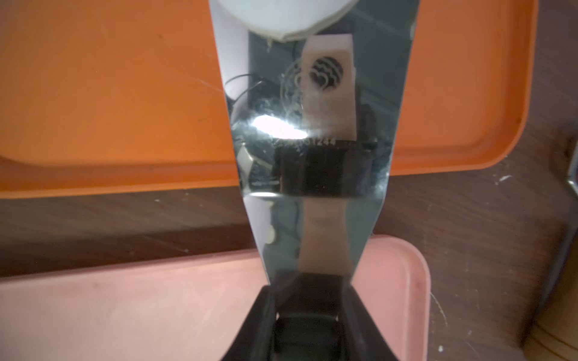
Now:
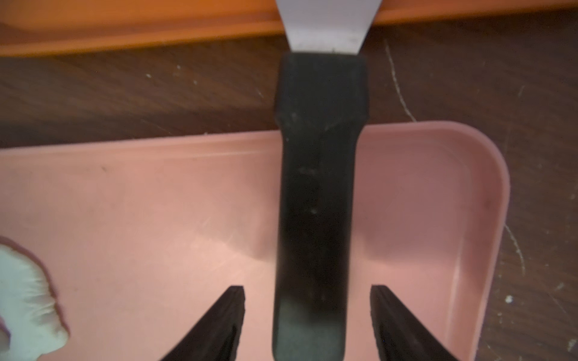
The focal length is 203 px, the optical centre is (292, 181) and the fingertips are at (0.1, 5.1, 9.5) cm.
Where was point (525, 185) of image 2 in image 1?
[440, 265]
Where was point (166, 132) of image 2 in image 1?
[168, 247]
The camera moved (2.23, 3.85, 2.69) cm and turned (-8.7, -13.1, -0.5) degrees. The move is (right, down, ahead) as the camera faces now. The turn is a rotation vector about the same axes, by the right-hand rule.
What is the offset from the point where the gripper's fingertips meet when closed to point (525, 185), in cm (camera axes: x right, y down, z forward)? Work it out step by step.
Match in image 1: (440, 265)
Lens distortion: small, but non-square pixels can throw off triangulation
Depth ≈ 11.0 cm
Right of the camera = (x − centre x) × depth / focal length = (525 − 292) × 11.0 / 203 = 12.6 cm
Down from the camera = (y − centre y) × depth / focal length = (185 − 181) × 11.0 / 203 = 0.2 cm
From the fingertips = (right, down, depth) − fingertips = (12.6, 0.2, 11.0) − (0.1, 5.1, 9.5) = (12.5, -4.9, 1.5) cm
Is that point where the fingertips would close? no
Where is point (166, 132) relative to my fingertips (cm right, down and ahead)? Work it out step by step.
Match in image 1: (168, 247)
Lens distortion: small, but non-square pixels can throw off triangulation
Depth ≈ 10.3 cm
Right of the camera ≈ -6.5 cm
Down from the camera ≈ -2.3 cm
From the fingertips = (right, down, depth) − fingertips = (-6.5, -2.3, 10.3) − (0.1, 5.1, 9.5) = (-6.6, -7.4, 0.8) cm
Is that point where the fingertips would close? no
